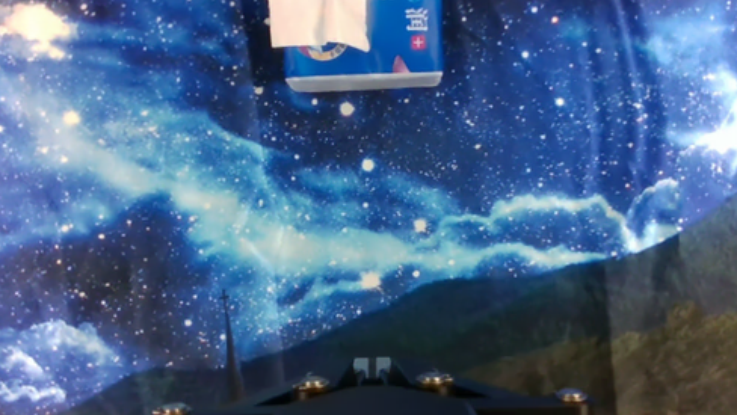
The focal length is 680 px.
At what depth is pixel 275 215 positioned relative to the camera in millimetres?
444

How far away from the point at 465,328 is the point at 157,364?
20.2cm

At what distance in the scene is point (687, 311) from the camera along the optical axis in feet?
1.471

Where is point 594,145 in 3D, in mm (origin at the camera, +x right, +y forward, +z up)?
(147, 443, 40)

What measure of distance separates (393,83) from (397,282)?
0.422 feet

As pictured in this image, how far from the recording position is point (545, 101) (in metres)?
0.442

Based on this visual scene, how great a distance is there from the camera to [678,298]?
0.448m

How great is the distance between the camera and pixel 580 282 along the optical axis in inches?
17.58

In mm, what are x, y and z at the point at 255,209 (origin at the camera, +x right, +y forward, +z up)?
(-73, 443, -1)

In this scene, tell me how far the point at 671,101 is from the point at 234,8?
11.38 inches

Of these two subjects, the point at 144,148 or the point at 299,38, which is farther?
the point at 144,148

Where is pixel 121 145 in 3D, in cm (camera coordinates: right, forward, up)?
(-15.8, 44.0, 4.0)

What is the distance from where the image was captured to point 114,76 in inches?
17.27

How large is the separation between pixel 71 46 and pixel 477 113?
0.264 meters

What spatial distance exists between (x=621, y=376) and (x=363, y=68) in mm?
262

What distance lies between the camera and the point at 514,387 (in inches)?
17.74

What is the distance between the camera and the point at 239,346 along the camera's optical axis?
0.448 metres

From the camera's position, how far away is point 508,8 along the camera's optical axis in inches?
17.29

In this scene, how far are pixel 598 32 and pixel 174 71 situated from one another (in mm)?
275
